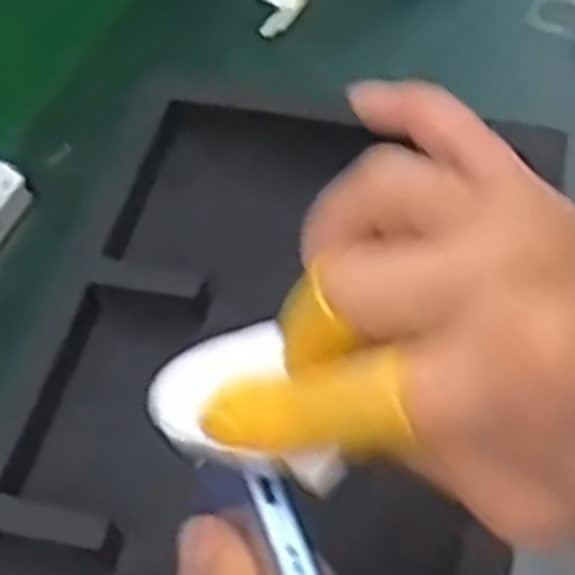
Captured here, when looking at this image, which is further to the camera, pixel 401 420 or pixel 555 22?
pixel 555 22

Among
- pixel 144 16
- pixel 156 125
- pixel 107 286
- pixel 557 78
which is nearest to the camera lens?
pixel 107 286

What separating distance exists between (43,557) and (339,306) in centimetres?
22.8

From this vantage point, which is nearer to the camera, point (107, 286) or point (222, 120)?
point (107, 286)

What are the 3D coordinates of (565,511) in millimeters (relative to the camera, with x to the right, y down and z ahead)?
(66, 53, 257)

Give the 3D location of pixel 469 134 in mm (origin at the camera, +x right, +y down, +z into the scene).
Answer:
(49, -41, 289)

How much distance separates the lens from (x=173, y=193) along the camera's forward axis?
532 millimetres

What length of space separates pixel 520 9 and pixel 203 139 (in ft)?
0.709

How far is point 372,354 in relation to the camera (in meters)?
0.253

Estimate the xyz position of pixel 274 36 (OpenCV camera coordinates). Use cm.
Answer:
(-0.8, -14.5, 62.3)

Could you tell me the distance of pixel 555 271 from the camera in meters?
0.248

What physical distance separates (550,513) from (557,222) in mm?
69

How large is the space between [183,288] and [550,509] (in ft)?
0.851

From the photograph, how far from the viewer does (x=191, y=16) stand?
26.01 inches

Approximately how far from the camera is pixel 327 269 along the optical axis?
263mm

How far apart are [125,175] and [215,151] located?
0.152 ft

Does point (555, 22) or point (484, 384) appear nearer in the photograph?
point (484, 384)

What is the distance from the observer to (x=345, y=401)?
25.5 cm

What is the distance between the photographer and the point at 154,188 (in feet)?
1.745

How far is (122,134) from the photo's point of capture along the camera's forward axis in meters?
0.556

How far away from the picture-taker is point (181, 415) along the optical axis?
0.281 metres

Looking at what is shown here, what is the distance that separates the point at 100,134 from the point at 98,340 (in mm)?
124

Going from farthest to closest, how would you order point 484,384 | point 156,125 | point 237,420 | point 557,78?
point 557,78 > point 156,125 > point 237,420 > point 484,384
